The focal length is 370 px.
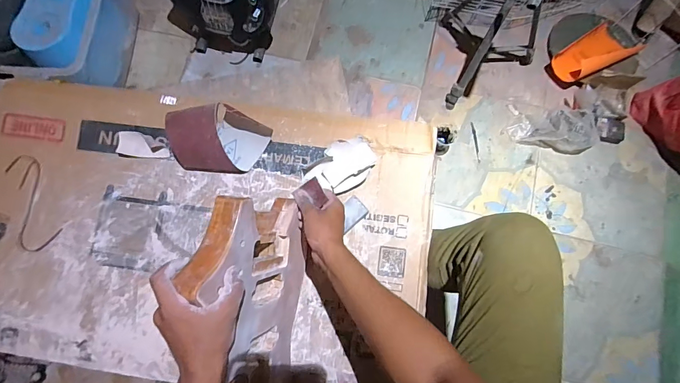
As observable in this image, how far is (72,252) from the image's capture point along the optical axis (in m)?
0.696

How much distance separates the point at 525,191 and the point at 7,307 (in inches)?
50.35

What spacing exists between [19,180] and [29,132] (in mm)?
97

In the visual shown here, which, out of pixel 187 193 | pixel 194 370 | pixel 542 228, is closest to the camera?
pixel 194 370

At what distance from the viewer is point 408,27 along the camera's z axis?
1.253 metres

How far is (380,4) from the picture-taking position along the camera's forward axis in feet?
4.194

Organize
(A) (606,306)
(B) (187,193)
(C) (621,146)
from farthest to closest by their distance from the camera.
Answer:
(C) (621,146), (A) (606,306), (B) (187,193)

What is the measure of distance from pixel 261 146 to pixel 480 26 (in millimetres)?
925

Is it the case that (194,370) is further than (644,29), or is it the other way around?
(644,29)

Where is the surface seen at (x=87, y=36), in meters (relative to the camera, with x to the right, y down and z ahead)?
(-0.710, -0.436, 1.031)

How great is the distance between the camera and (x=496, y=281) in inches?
19.54

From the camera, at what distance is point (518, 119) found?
1.165 m

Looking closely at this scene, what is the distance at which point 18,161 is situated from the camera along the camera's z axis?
2.318 feet

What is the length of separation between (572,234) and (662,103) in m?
0.450

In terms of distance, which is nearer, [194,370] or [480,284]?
[194,370]

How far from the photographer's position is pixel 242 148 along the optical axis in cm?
71.3

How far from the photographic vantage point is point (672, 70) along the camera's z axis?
3.966 ft

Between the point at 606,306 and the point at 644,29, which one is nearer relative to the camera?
the point at 606,306

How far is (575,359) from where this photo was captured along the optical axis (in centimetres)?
105.6

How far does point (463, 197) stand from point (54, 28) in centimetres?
128.0

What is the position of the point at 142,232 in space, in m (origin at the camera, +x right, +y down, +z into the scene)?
(-0.379, 0.078, 0.702)

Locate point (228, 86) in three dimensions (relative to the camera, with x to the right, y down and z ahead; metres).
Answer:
(-0.235, -0.222, 0.772)

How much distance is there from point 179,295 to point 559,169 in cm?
113.0
